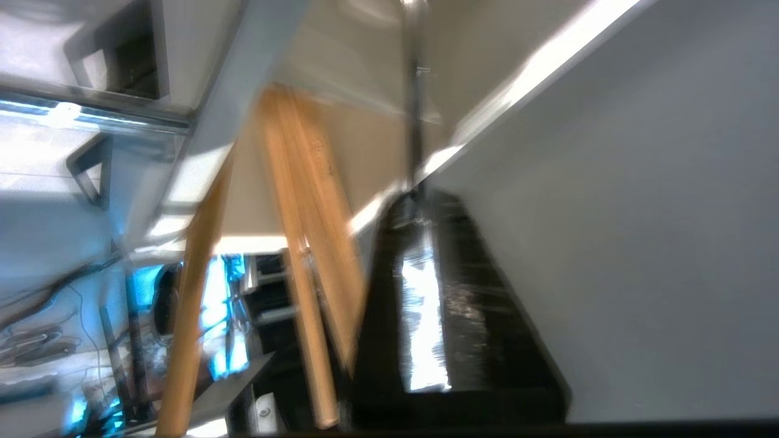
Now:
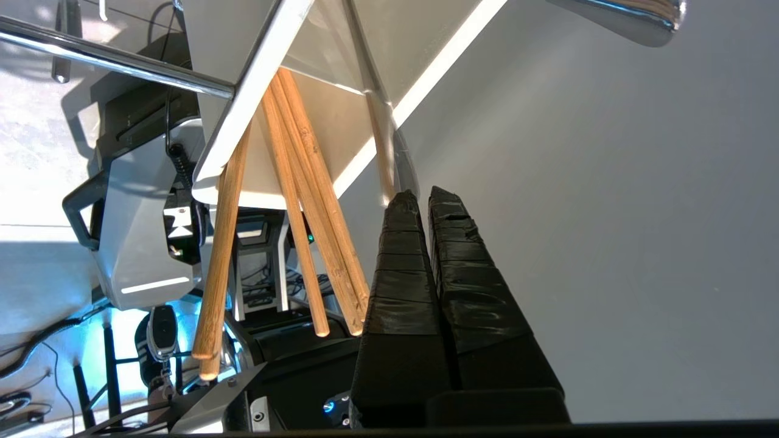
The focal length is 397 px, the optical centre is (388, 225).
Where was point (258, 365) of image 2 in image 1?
[264, 358]
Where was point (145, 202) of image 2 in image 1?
[152, 166]
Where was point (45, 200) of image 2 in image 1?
[56, 151]
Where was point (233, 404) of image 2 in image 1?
[239, 399]
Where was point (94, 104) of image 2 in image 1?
[98, 52]
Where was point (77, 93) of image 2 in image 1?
[79, 38]
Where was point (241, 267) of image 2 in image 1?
hidden
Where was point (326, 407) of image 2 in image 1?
hidden
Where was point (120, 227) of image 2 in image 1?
[128, 190]
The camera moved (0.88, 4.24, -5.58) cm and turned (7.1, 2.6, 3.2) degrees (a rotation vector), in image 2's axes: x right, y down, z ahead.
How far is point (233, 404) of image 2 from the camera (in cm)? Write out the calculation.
In image 1: (239, 399)
Lens distortion: small
Without the rotation = (239, 399) rotated by (-7.1, -2.6, -3.2) degrees = (219, 475)
Shift in y = 475 - 404 = 71 px
Pixels from centre = 475 - 225 = 250 px
Depth = (focal length × move down - pixels from centre × move ahead) / shift = (397 × 4.24 - 250 × (-5.58)) / 71 = (1683.28 - (-1395)) / 71 = 3078.28 / 71 = 43.4 cm
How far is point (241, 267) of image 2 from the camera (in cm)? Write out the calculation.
In image 1: hidden, so can't triangulate
Depth by eye ≈ 86.2 cm
